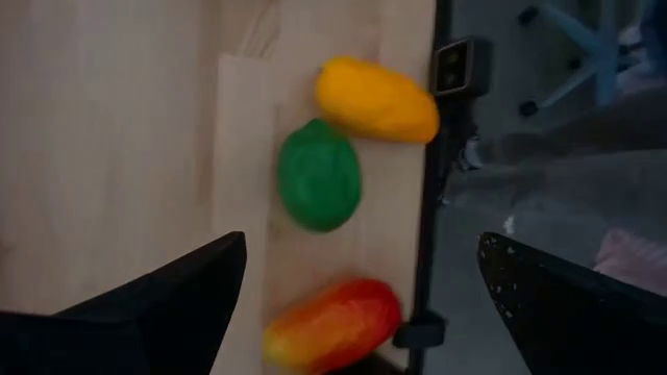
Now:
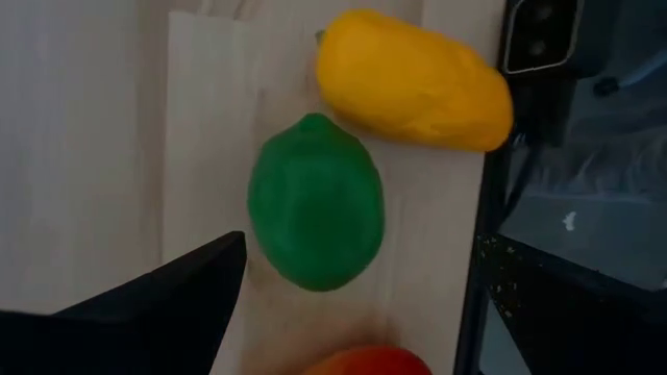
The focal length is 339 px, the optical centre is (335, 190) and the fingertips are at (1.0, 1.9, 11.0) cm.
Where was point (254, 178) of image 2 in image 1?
[281, 157]
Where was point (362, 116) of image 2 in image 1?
[347, 119]
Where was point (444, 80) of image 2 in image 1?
[396, 98]
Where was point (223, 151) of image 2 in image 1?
[253, 144]
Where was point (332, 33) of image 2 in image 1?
[326, 71]
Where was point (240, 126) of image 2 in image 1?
[263, 128]
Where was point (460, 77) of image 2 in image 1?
[405, 96]
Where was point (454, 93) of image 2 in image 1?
[402, 105]
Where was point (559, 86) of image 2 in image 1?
[465, 101]
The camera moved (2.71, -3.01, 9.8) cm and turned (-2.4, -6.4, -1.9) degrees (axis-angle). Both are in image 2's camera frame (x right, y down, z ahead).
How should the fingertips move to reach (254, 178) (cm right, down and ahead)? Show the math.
Same point in image 1: (281, 157)
Lens distortion: small
Corrected for the turn = (281, 157) rotated by (2.4, 6.4, 1.9) degrees = (320, 142)
Disparity in x = 320 - 254 = 66 px
Pixels from centre = 320 - 335 = -15 px
Depth = (focal length * move right - pixels from centre * move ahead) / disparity = (339 * 2.71 - (-15) * 9.8) / 66 = (918.69 - (-147)) / 66 = 1065.69 / 66 = 16.1 cm
Right of the camera = (x - centre x) * depth / focal length = (254 - 335) * 16.1 / 339 = -3.8 cm
Down from the camera = (y - centre y) * depth / focal length = (178 - 190) * 16.1 / 339 = -0.6 cm
Offset = (right, down, depth) - fingertips = (-3.8, -0.6, 16.1) - (1.0, 1.9, 11.0) = (-4.8, -2.5, 5.1) cm
Would the fingertips close on that exact spot? no
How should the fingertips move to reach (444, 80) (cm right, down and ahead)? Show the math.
Same point in image 1: (396, 98)
Lens distortion: small
Corrected for the turn = (396, 98) rotated by (2.4, 6.4, 1.9) degrees = (441, 83)
Disparity in x = 441 - 444 = -3 px, too small to triangulate
Depth by eye ≈ 16.0 cm
Right of the camera = (x - centre x) * depth / focal length = (444 - 335) * 16.0 / 339 = 5.1 cm
Down from the camera = (y - centre y) * depth / focal length = (80 - 190) * 16.0 / 339 = -5.2 cm
Offset = (right, down, depth) - fingertips = (5.1, -5.2, 16.0) - (1.0, 1.9, 11.0) = (4.1, -7.1, 5.0) cm
Would the fingertips close on that exact spot? no
